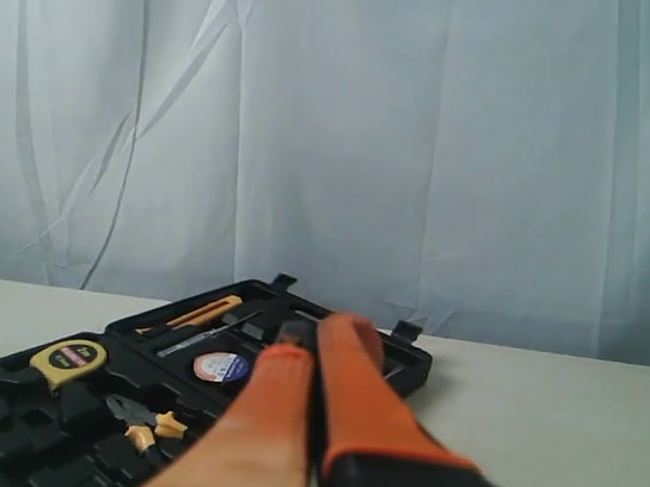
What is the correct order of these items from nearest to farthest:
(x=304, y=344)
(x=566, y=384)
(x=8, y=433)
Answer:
1. (x=304, y=344)
2. (x=8, y=433)
3. (x=566, y=384)

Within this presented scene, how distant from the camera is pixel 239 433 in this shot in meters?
0.076

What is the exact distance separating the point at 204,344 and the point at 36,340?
0.180 metres

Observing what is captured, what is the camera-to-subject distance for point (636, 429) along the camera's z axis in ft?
1.841

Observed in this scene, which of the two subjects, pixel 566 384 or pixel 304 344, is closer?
pixel 304 344

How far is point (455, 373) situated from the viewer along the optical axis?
2.065 ft

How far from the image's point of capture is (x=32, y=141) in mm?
795

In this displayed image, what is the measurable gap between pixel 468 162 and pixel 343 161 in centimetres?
14.9

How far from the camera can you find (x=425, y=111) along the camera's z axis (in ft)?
2.244

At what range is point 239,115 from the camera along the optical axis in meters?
0.723

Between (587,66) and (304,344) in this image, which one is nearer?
(304,344)

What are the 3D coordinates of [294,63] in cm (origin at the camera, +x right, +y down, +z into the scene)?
(-3.7, -21.6, 69.6)

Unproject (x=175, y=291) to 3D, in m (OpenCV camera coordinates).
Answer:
(-0.205, 0.066, 0.810)

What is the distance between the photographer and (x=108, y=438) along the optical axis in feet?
1.490

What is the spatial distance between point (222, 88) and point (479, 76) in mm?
308

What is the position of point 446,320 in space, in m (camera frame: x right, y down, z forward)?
(0.153, 0.097, 0.752)

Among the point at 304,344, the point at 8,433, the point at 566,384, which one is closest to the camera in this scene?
the point at 304,344

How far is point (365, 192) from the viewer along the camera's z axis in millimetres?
722

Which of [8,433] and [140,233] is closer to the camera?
[8,433]

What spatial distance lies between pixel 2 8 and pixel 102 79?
0.157 meters

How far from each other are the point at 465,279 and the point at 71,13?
23.40 inches

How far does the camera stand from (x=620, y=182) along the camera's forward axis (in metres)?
0.668

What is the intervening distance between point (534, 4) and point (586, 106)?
0.415 ft
